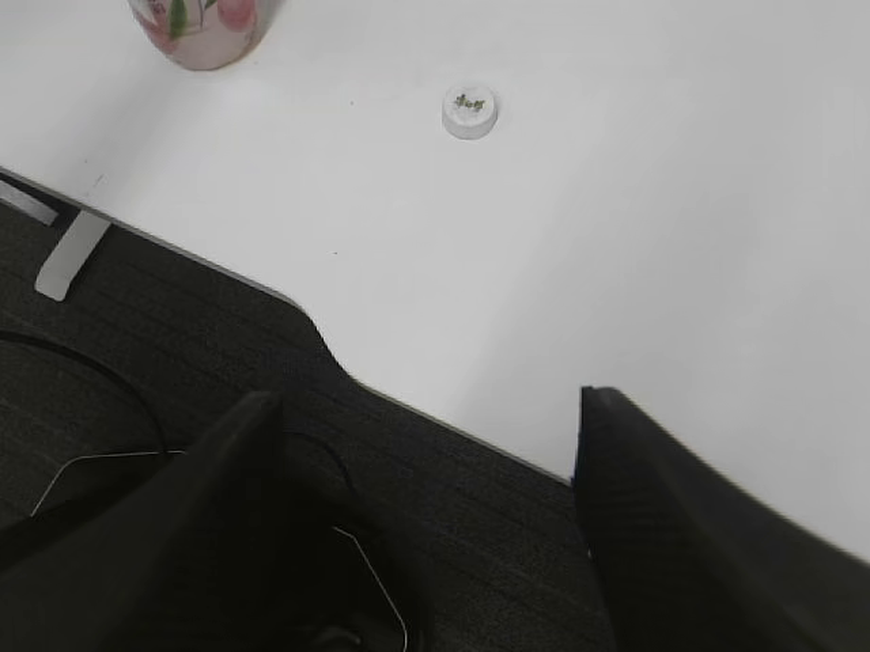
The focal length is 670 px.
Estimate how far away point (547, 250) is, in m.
0.346
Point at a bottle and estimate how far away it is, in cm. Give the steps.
Position in the image: (204, 34)
Edge pixels: (148, 35), (254, 35)
Size in pixels = 254 - 148 = 106 px
True size ~ 5.7 cm
Depth = focal length * true size / size in pixels = 670 * 5.7 / 106 = 36.0 cm
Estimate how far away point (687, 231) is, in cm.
34.5
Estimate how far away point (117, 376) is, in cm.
109.0
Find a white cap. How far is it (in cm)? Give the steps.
Position in the image: (469, 112)
Edge pixels: (442, 112), (496, 112)
Size in pixels = 496 - 442 = 54 px
True size ~ 2.9 cm
Depth = focal length * true size / size in pixels = 670 * 2.9 / 54 = 36.0 cm
